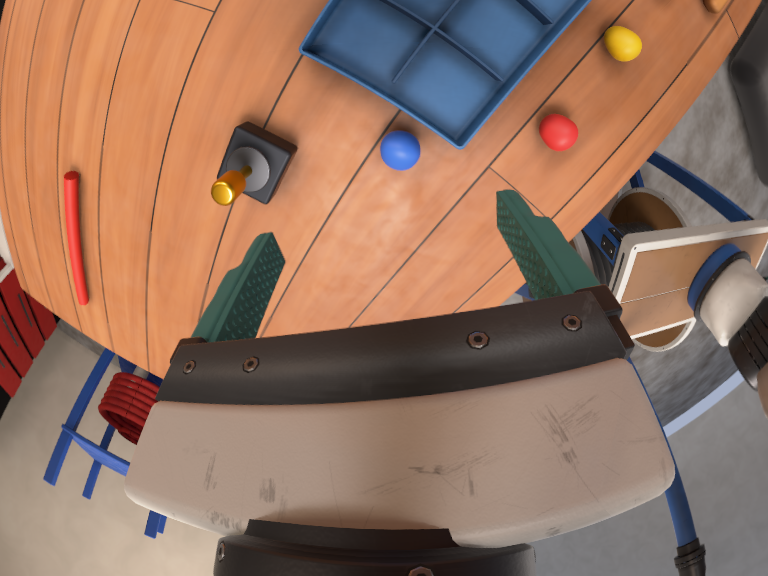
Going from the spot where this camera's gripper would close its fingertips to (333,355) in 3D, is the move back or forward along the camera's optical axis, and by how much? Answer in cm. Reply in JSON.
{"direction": "back", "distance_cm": 8.5}

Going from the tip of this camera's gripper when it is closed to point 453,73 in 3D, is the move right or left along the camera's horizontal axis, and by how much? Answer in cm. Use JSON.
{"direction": "right", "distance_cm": 5.9}

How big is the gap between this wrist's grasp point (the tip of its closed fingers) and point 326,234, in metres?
0.192

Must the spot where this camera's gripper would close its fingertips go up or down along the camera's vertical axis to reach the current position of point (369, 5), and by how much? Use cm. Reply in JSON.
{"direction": "up", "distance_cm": 19.7}

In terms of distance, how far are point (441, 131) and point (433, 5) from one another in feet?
0.376

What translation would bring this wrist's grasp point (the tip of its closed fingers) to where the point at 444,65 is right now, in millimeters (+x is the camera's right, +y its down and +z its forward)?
(51, -156, 63)

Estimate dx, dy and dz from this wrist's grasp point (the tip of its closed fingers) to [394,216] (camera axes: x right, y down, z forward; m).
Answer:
(0.011, -0.043, 0.165)

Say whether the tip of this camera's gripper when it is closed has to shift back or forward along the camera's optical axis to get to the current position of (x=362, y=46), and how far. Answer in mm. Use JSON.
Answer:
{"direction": "forward", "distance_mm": 54}

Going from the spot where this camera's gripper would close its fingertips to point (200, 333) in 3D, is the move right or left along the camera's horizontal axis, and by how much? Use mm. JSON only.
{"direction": "left", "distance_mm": 66}

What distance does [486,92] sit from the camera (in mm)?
226

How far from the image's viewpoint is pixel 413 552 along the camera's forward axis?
30 mm

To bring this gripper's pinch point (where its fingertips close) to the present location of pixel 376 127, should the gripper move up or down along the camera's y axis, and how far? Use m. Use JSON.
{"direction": "up", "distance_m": 0.113}

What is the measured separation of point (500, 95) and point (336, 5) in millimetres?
155

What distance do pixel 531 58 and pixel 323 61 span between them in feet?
0.556

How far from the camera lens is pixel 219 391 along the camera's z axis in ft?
0.203

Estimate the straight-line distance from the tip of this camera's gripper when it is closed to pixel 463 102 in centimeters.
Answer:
17.0

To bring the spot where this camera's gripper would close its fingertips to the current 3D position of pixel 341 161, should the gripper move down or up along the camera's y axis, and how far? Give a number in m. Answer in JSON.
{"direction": "up", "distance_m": 0.089}

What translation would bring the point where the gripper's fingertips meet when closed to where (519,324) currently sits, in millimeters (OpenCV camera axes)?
(28, 37, -90)

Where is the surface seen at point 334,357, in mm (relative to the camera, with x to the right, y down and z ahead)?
(-10, 15, 64)

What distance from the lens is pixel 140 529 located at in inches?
56.78
